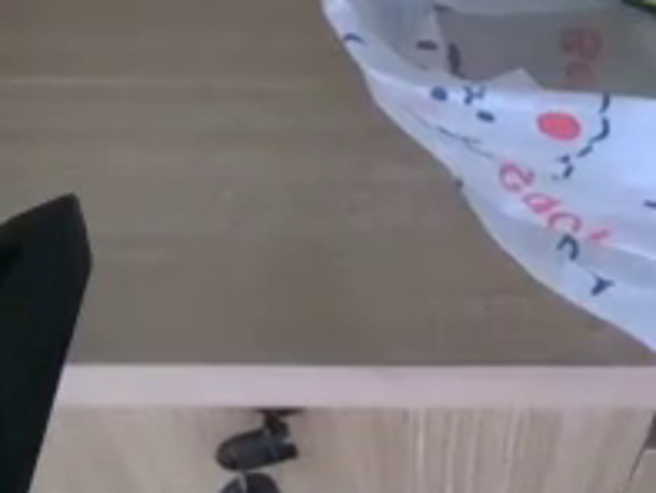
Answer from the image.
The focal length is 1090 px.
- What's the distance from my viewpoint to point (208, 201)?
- 16.3 inches.
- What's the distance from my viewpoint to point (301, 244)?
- 15.8 inches.
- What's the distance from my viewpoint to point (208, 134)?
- 17.1 inches.
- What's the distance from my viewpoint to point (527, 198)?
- 13.5 inches.
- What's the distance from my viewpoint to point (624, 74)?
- 17.4 inches.
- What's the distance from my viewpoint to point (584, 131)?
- 11.1 inches.
